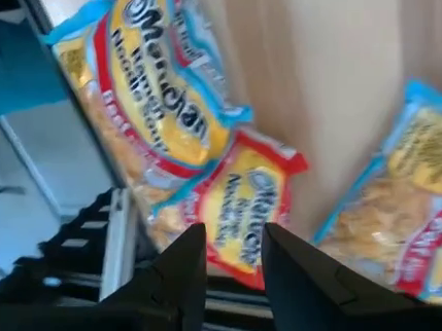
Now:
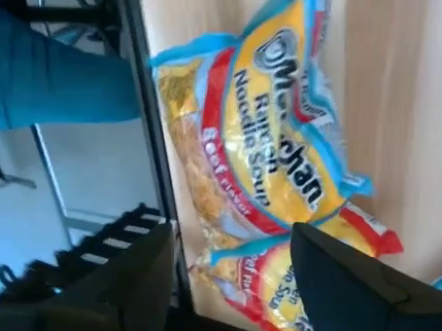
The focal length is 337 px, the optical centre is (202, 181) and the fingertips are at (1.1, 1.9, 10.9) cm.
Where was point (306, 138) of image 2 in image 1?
[187, 81]
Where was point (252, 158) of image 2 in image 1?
[144, 111]
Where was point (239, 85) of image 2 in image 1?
[118, 45]
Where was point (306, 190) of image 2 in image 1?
[198, 129]
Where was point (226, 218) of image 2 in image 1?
[146, 173]
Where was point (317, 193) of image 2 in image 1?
[204, 130]
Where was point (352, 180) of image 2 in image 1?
[232, 111]
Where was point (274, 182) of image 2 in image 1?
[165, 128]
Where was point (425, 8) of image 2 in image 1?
out of view
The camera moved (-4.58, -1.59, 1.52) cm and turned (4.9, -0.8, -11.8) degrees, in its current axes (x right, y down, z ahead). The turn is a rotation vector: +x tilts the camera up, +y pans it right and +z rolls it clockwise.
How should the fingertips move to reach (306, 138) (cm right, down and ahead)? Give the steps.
In image 1: (187, 81)
Lens distortion: small
Corrected for the turn = (187, 81) rotated by (-4.9, 0.8, 11.8) degrees = (209, 111)
Shift in x = 209 − 306 = -97 px
Pixels from centre = 209 − 202 = 7 px
Depth = (focal length × move right − pixels from centre × move ahead) ÷ shift = (337 × (-4.58) − 7 × 1.52) ÷ (-97) = (-1543.46 − 10.64) ÷ (-97) = -1554.1 ÷ (-97) = 16.0 cm
Right of the camera = (x − centre x) × depth ÷ focal length = (306 − 202) × 16.0 ÷ 337 = 4.9 cm
Down from the camera = (y − centre y) × depth ÷ focal length = (138 − 181) × 16.0 ÷ 337 = -2.0 cm
From the fingertips = (right, down, depth) − fingertips = (4.9, -2.0, 16.0) − (1.1, 1.9, 10.9) = (3.8, -3.9, 5.1) cm
Between the fingers? no
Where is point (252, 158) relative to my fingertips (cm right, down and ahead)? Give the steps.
In image 1: (144, 111)
Lens distortion: small
Corrected for the turn = (144, 111) rotated by (-4.9, 0.8, 11.8) degrees = (162, 131)
Shift in x = 162 − 252 = -90 px
Pixels from centre = 162 − 202 = -40 px
Depth = (focal length × move right − pixels from centre × move ahead) ÷ shift = (337 × (-4.58) − (-40) × 1.52) ÷ (-90) = (-1543.46 − (-60.8)) ÷ (-90) = -1482.66 ÷ (-90) = 16.5 cm
Right of the camera = (x − centre x) × depth ÷ focal length = (252 − 202) × 16.5 ÷ 337 = 2.4 cm
Down from the camera = (y − centre y) × depth ÷ focal length = (158 − 181) × 16.5 ÷ 337 = -1.1 cm
From the fingertips = (right, down, depth) − fingertips = (2.4, -1.1, 16.5) − (1.1, 1.9, 10.9) = (1.3, -3.0, 5.6) cm
Between the fingers? no
